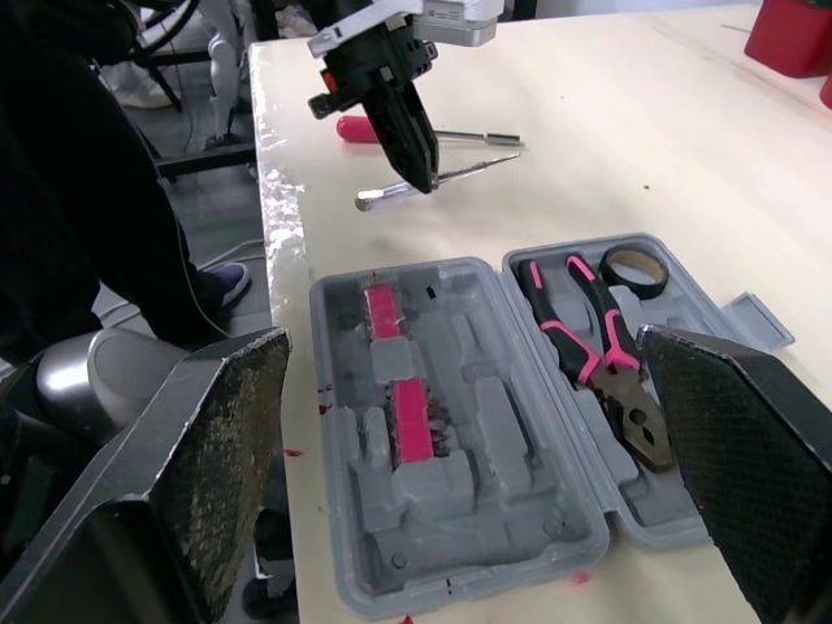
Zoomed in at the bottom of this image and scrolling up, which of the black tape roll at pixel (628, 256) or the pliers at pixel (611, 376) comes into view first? the pliers
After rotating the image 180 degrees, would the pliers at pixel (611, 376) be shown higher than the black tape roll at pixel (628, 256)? yes
